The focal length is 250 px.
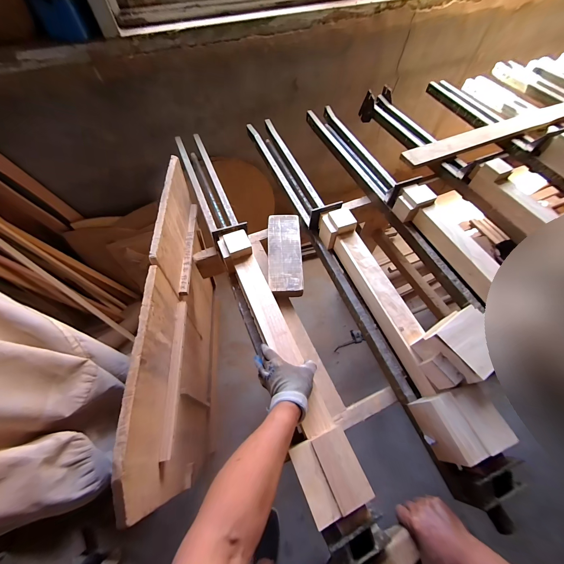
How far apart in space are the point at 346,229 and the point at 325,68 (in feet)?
2.96

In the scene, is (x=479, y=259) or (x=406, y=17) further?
(x=406, y=17)

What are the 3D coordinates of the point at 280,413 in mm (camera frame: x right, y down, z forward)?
(-3, 231, 439)

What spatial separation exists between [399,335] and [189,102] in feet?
3.98

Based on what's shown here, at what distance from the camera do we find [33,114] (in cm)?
98.3

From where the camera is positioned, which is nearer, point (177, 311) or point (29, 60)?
point (177, 311)

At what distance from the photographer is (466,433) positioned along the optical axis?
46.8cm

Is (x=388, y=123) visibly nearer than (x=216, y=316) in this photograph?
Yes

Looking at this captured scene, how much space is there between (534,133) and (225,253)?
1.29 meters

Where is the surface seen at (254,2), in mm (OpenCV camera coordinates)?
(-108, -1114, 993)

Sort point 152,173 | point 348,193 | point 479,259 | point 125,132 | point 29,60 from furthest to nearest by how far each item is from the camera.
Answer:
point 348,193
point 152,173
point 125,132
point 29,60
point 479,259

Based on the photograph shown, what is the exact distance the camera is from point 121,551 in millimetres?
1017

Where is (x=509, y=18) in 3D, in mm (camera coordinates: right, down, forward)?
(1094, -1267, 1198)

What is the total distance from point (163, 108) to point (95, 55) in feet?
0.80

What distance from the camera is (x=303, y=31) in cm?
104.6

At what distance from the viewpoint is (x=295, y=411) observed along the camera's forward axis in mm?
464

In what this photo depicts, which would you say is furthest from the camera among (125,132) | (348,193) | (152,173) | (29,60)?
(348,193)

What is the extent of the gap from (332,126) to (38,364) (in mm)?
1305

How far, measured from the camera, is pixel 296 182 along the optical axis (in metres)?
0.96

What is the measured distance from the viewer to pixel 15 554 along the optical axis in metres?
1.04

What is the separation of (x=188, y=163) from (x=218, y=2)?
0.61 metres

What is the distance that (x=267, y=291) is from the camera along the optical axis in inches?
26.35

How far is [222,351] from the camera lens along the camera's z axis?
4.692 ft
